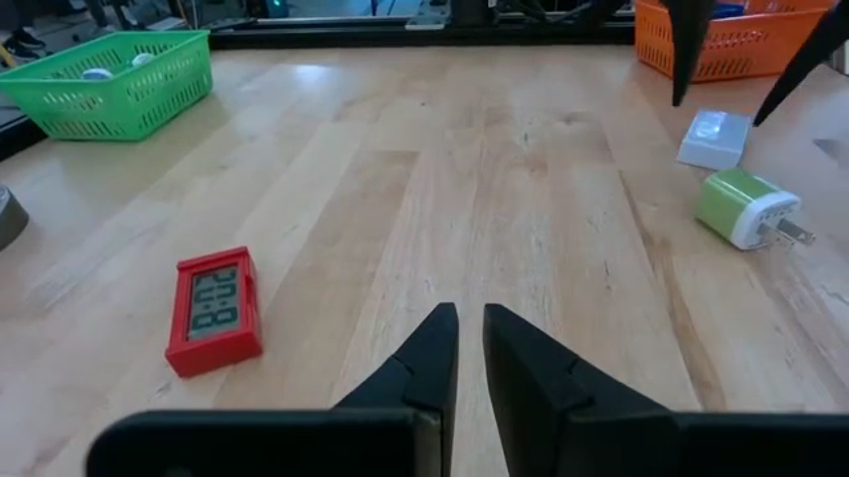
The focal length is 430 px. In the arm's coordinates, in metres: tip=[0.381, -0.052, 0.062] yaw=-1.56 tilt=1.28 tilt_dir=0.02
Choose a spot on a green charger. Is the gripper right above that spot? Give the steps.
Green charger: pixel (746, 210)
Spot straight below the gripper: (462, 450)
Error right in the image ≈ 0.142 m
Error up in the image ≈ 0.099 m
Image right, in the arm's axes = (cos(yaw), sin(yaw)) = (cos(-1.56), sin(-1.56)) = (0.011, -1.000)
Image up, in the arm's axes = (-sin(yaw), cos(yaw)) = (1.000, 0.011)
Move = error right × image right + error up × image up = 0.142 × (0.011, -1.000) + 0.099 × (1.000, 0.011) = (0.101, -0.141) m
New position = tip + move = (0.381, -0.052) + (0.101, -0.141) = (0.482, -0.193) m
Length of the move = √(0.101² + (-0.141)²) = 0.173 m
Lined up (within 0.02 m)? 0.173 ≥ 0.02, so no
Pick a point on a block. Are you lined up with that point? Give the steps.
Block: pixel (713, 137)
Spot straight below the gripper: (462, 450)
Error right in the image ≈ 0.175 m
Error up in the image ≈ 0.191 m
Image right, in the arm's axes = (cos(yaw), sin(yaw)) = (cos(-1.56), sin(-1.56)) = (0.011, -1.000)
Image up, in the arm's axes = (-sin(yaw), cos(yaw)) = (1.000, 0.011)
Move = error right × image right + error up × image up = 0.175 × (0.011, -1.000) + 0.191 × (1.000, 0.011) = (0.193, -0.173) m
New position = tip + move = (0.381, -0.052) + (0.193, -0.173) = (0.574, -0.225) m
Length of the move = √(0.193² + (-0.173)²) = 0.259 m
Lined up (within 0.02 m)? 0.259 ≥ 0.02, so no
